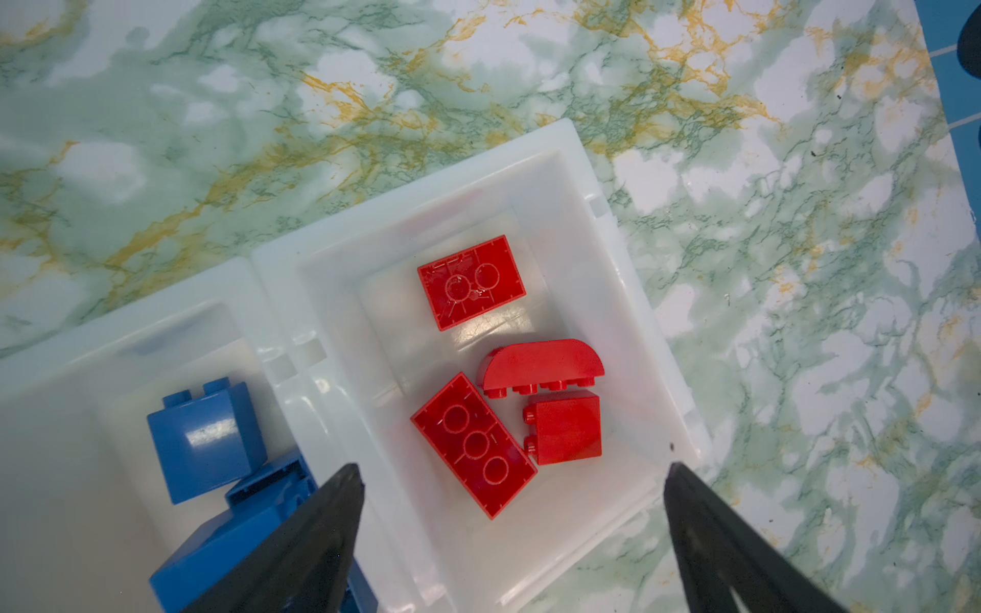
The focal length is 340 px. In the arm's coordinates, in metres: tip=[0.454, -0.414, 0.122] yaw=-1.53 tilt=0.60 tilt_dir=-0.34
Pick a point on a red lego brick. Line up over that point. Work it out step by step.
Red lego brick: at (458, 422)
Spot straight below the gripper: (467, 408)
Gap right in the image ≈ -0.004 m
Gap up in the image ≈ -0.006 m
Image right, in the arm's axes = (cos(yaw), sin(yaw)) = (cos(-1.53), sin(-1.53)) = (0.041, -0.999)
Image up, in the arm's axes = (-sin(yaw), cos(yaw)) = (0.999, 0.041)
Move = gap right × image right + gap up × image up = -0.004 × (0.041, -0.999) + (-0.006) × (0.999, 0.041) = (-0.006, 0.004) m
Target = tip + move = (0.454, -0.414) + (-0.006, 0.004) = (0.448, -0.410) m
Distance to move = √((-0.006)² + 0.004²) = 0.007 m
Lined up already (within 0.02 m)? 0.007 < 0.02, so yes
